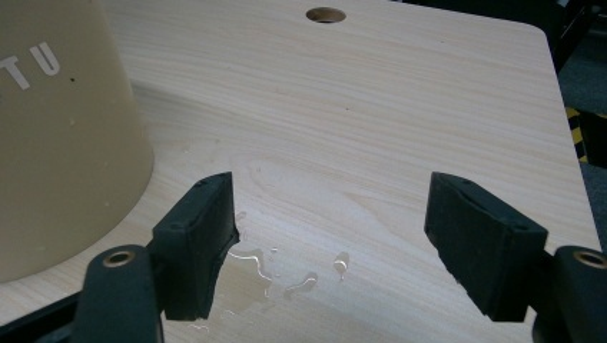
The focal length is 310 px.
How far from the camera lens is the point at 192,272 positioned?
0.07 metres

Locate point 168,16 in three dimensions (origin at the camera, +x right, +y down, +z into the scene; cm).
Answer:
(-16.3, -18.7, 37.4)

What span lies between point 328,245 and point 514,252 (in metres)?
0.12

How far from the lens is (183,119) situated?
24.4 centimetres

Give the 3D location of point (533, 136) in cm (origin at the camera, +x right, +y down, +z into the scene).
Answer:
(18.1, -2.7, 24.2)

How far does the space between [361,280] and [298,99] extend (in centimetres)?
16.1

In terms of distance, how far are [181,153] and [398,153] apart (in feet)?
0.51

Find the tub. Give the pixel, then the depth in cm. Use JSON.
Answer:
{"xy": [63, 143], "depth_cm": 13.5}

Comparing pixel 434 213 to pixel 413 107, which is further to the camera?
pixel 413 107

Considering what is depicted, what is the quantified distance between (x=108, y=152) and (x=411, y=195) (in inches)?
6.95

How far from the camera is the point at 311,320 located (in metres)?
0.15

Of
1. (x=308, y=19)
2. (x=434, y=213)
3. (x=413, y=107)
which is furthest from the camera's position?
(x=308, y=19)

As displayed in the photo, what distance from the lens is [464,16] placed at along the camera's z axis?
395 millimetres

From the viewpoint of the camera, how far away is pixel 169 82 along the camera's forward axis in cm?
27.8

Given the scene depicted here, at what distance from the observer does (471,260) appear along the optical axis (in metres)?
0.08

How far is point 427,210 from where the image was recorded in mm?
103

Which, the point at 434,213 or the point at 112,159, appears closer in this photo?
the point at 434,213

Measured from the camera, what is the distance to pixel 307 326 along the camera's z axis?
146 millimetres
